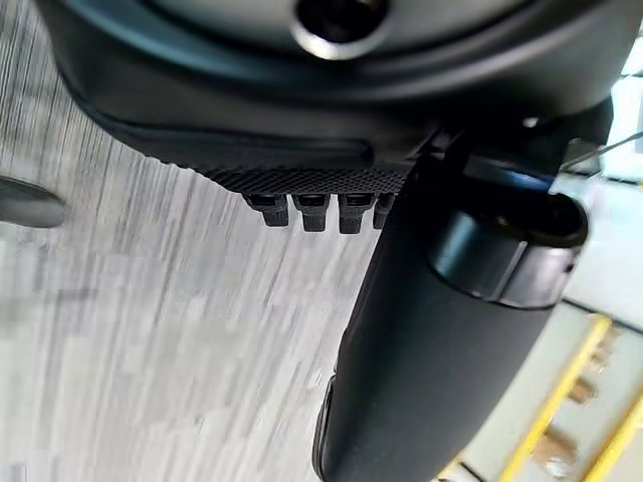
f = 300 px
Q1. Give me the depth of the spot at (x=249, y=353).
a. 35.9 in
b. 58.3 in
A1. a

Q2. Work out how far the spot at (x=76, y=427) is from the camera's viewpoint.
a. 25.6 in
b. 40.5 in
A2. a

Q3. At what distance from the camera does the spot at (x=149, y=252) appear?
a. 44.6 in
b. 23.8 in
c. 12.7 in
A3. b

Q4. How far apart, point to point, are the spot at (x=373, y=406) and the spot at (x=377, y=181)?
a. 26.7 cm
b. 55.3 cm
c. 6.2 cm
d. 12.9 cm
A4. c

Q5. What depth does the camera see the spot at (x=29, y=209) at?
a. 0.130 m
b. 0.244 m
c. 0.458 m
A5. c

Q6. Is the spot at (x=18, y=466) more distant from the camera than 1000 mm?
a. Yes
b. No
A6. b

